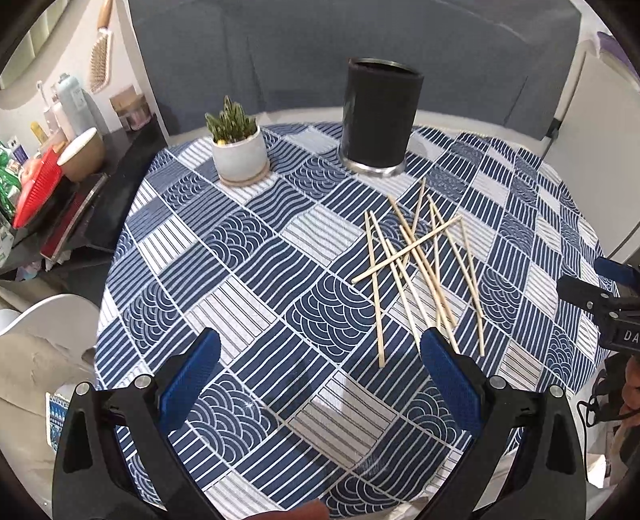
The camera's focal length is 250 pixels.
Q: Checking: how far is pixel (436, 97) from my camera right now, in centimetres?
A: Pixel (436, 97) sits about 46.1 cm away.
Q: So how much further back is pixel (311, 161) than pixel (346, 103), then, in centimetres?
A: Close to 6.6 cm.
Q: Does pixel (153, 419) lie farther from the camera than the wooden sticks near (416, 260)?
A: no
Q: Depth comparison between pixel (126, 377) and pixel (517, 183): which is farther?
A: Pixel (517, 183) is more distant.
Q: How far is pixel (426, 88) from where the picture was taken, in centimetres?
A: Estimated at 44.1 cm.
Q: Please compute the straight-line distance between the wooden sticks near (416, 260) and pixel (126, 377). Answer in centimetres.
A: approx 36.2 cm
